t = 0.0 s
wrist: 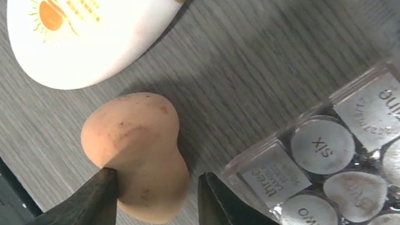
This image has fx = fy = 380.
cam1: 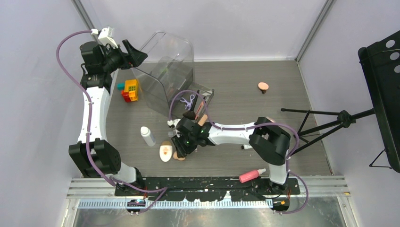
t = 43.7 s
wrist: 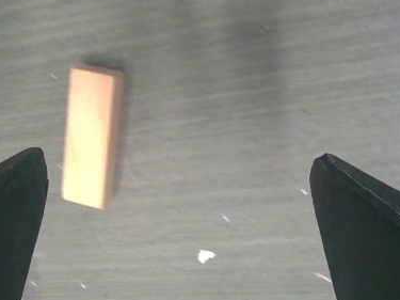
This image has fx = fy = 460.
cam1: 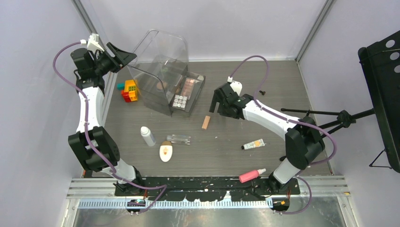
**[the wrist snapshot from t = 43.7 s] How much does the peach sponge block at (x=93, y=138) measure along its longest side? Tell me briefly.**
Somewhere around 3.0 inches.

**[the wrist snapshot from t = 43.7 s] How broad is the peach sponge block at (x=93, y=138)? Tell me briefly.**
roughly 1.1 inches

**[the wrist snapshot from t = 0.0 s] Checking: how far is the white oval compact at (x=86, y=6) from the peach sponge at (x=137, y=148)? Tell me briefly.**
About 2.1 inches.

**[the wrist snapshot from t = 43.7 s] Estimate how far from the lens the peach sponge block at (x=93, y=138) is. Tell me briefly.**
Looks like 9.5 inches.

